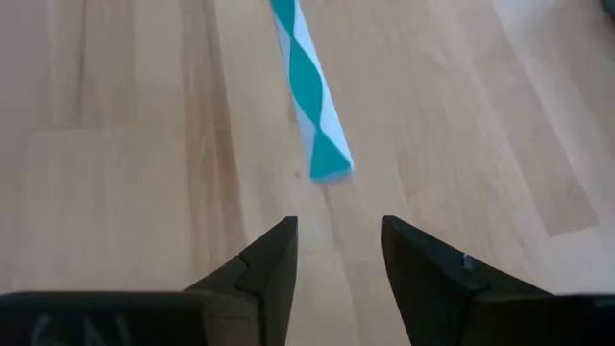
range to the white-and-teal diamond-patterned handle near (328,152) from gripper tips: 0.027 metres
